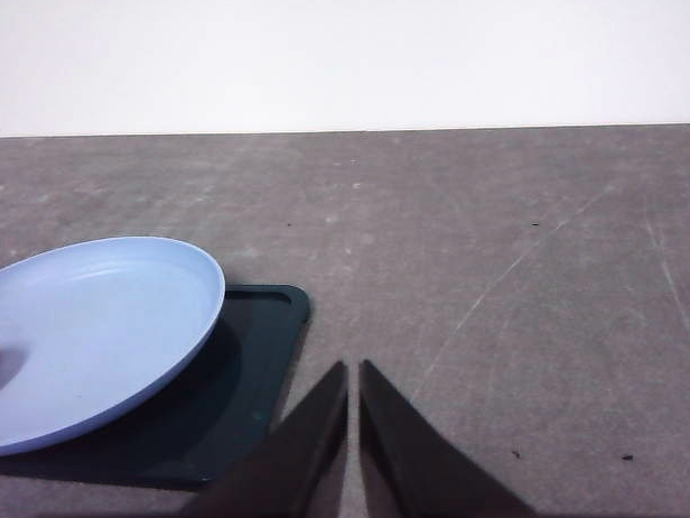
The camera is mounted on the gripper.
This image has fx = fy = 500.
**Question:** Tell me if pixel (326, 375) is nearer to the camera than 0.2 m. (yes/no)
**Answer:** Yes

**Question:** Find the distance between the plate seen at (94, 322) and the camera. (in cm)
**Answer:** About 35.1 cm

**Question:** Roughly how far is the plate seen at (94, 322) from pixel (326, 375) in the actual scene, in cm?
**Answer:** About 29.0 cm

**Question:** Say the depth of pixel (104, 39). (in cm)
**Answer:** About 69.4 cm

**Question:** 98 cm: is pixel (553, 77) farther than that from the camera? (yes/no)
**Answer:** No

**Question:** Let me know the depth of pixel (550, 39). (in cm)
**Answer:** About 62.7 cm

